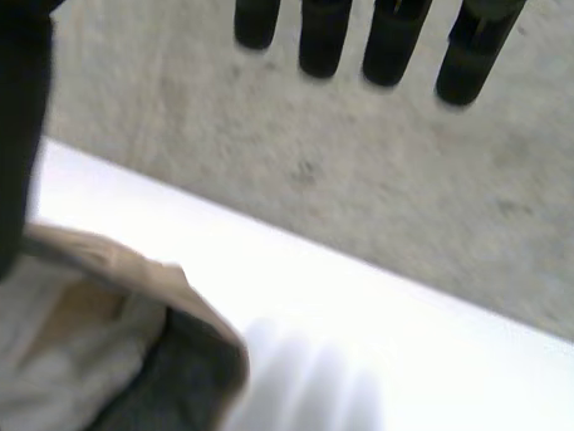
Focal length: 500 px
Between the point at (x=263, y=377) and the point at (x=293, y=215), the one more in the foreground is the point at (x=263, y=377).
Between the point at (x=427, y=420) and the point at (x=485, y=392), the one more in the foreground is the point at (x=427, y=420).
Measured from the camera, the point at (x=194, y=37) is 56.0 cm away.
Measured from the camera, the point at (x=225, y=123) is 57.3 cm away.
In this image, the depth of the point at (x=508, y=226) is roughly 52.2 cm.
